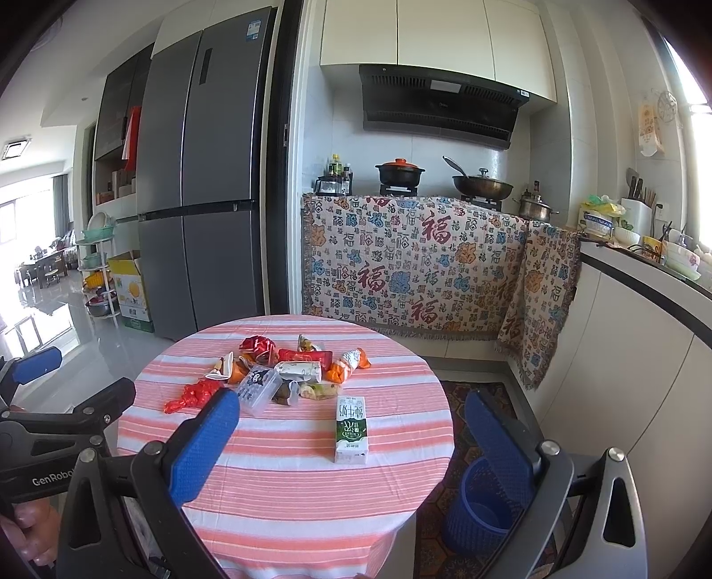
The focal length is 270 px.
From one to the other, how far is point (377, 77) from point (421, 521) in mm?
1901

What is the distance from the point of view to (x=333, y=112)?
1423 millimetres

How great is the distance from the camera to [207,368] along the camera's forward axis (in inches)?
19.83

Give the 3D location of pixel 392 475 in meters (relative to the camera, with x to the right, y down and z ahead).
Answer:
(0.052, 0.233, 0.320)

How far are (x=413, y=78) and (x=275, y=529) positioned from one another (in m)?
1.733

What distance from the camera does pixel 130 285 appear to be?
1458mm

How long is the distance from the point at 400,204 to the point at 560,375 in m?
0.875

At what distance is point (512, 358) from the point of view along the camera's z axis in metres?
1.112

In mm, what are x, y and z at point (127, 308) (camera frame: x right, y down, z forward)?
(-1727, 27, 1547)

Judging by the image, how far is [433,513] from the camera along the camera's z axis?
0.603 meters

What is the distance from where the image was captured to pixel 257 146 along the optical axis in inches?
38.27

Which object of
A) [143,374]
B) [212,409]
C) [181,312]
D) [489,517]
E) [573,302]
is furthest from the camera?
[181,312]

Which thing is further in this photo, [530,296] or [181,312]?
[181,312]

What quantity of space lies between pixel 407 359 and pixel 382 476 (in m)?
0.314

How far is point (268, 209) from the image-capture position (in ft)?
3.439

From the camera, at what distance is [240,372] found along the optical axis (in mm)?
481

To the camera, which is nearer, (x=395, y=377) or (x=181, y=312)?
(x=395, y=377)

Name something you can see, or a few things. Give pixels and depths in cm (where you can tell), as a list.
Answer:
- round table [276, 480]: 29.8 cm
- blue woven bin [481, 511]
- milk carton [351, 430]: 37.0 cm
- red plastic bag [192, 396]: 39.3 cm
